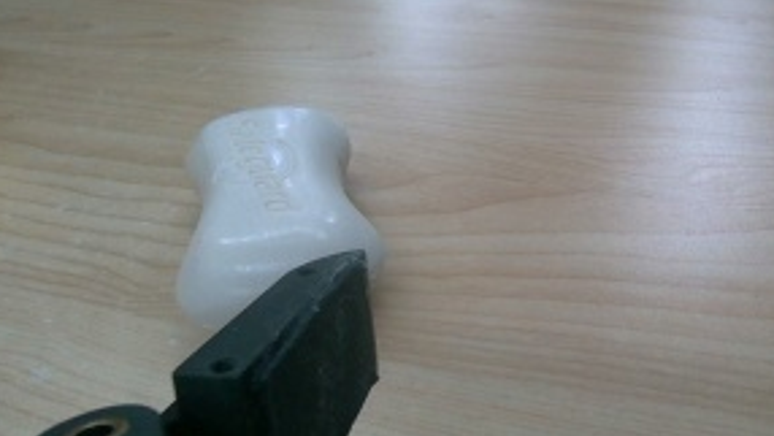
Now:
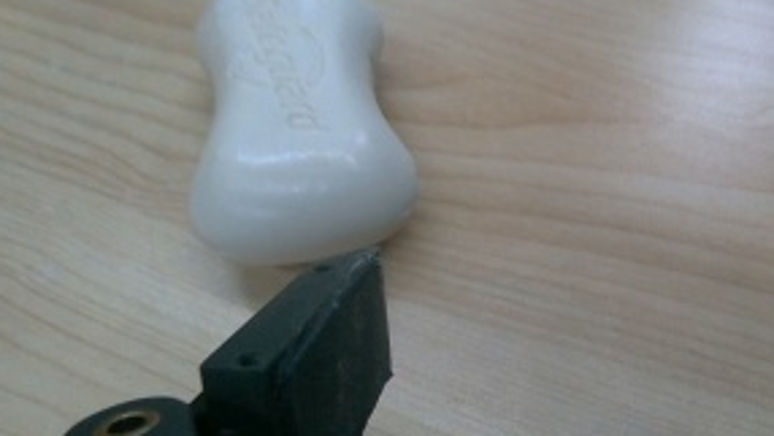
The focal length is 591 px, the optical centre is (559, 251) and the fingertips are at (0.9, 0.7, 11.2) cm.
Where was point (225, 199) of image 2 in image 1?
[209, 276]
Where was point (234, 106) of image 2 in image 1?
[217, 202]
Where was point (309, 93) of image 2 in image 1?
[284, 184]
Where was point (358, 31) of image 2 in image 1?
[327, 138]
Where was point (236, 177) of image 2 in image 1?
[219, 256]
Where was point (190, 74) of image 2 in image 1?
[183, 200]
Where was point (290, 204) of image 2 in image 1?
[267, 276]
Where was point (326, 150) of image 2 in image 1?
[299, 226]
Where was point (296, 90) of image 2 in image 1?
[272, 183]
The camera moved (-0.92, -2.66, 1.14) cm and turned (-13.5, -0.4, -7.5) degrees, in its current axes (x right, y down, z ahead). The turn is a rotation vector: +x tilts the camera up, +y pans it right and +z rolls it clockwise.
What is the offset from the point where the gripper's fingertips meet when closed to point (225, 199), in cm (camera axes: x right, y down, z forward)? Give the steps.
Same point in image 1: (209, 276)
Lens distortion: small
With the camera's turn undone = (209, 276) rotated by (13.5, 0.4, 7.5) degrees = (214, 89)
Disparity in y = 89 - 199 = -110 px
Pixels from centre = 89 - 251 = -162 px
Depth = (focal length * move down - pixels from centre * move ahead) / disparity = (591 * (-2.66) - (-162) * 1.14) / (-110) = (-1572.06 - (-184.68)) / (-110) = -1387.38 / (-110) = 12.6 cm
Right of the camera = (x - centre x) * depth / focal length = (225 - 559) * 12.6 / 591 = -7.1 cm
Down from the camera = (y - centre y) * depth / focal length = (199 - 251) * 12.6 / 591 = -1.1 cm
From the fingertips = (right, down, depth) - fingertips = (-7.1, -1.1, 12.6) - (0.9, 0.7, 11.2) = (-8.0, -1.8, 1.4) cm
Would the fingertips close on that exact spot? no
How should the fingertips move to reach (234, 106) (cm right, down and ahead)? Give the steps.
Same point in image 1: (217, 202)
Lens distortion: small
With the camera's turn undone = (217, 202) rotated by (13.5, 0.4, 7.5) degrees = (222, 9)
Disparity in y = 9 - 106 = -97 px
Pixels from centre = 9 - 251 = -242 px
Depth = (focal length * move down - pixels from centre * move ahead) / disparity = (591 * (-2.66) - (-242) * 1.14) / (-97) = (-1572.06 - (-275.88)) / (-97) = -1296.18 / (-97) = 13.4 cm
Right of the camera = (x - centre x) * depth / focal length = (234 - 559) * 13.4 / 591 = -7.4 cm
Down from the camera = (y - centre y) * depth / focal length = (106 - 251) * 13.4 / 591 = -3.3 cm
From the fingertips = (right, down, depth) - fingertips = (-7.4, -3.3, 13.4) - (0.9, 0.7, 11.2) = (-8.3, -4.0, 2.2) cm
Would the fingertips close on that exact spot? no
